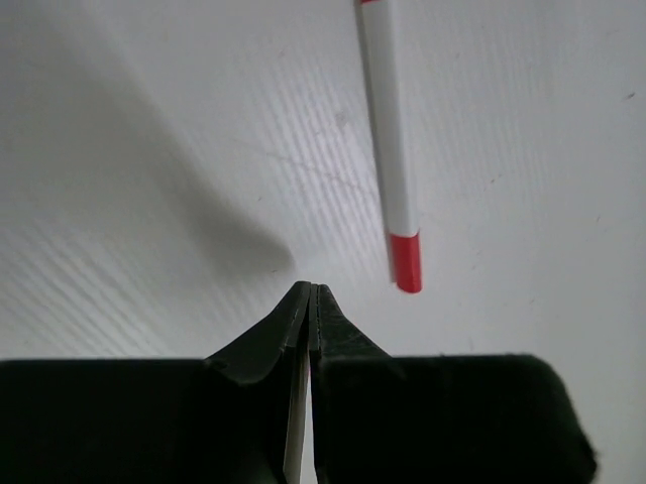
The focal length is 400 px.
**Which is farther from the spot the photo was taken from, pixel <579, 45> or pixel <118, 366>?**
Pixel <579, 45>.

**Out of pixel <8, 192> and pixel <240, 277>, which one is the farther away?**
Pixel <240, 277>.

**Pixel <296, 245>: more than 7 cm from the lens or not?**
Yes.

